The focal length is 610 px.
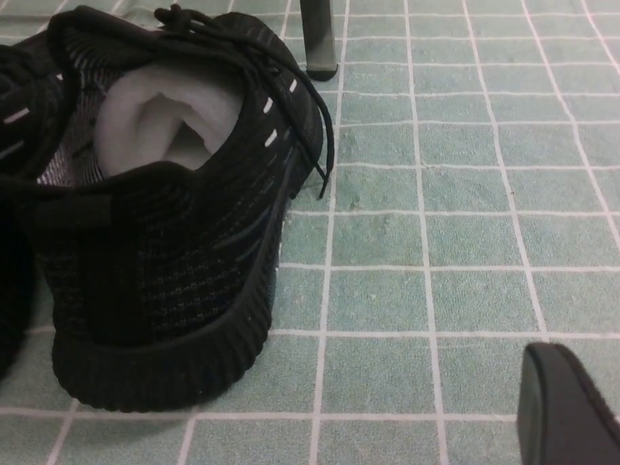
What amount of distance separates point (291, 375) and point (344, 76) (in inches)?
9.63

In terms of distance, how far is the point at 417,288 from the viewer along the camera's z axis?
0.932 ft

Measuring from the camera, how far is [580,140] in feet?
1.179

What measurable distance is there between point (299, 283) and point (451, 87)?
0.655 feet

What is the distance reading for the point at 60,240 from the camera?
207mm

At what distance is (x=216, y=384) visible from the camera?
0.240 m

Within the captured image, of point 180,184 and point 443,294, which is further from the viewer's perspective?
point 443,294

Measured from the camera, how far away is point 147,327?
221mm

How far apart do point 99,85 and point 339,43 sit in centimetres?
23.6

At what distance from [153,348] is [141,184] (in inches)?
2.50

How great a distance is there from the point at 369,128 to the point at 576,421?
0.312 meters

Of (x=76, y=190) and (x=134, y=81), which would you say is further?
(x=134, y=81)

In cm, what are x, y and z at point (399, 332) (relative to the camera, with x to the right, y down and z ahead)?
(3.9, 4.4, 26.7)

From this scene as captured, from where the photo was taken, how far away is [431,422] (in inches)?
9.19

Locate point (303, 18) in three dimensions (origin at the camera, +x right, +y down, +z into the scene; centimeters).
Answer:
(-0.4, -13.7, 40.2)

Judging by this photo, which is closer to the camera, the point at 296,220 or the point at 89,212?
the point at 89,212

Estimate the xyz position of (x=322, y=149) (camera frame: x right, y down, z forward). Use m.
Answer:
(0.007, -0.048, 0.355)

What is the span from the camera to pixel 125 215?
0.195m

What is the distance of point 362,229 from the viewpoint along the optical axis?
31.6 centimetres

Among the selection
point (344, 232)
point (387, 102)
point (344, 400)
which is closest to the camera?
point (344, 400)

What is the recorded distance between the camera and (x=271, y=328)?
27.3cm

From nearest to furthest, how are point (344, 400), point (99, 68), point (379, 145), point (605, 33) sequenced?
point (344, 400) → point (99, 68) → point (379, 145) → point (605, 33)

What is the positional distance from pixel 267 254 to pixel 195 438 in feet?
0.262
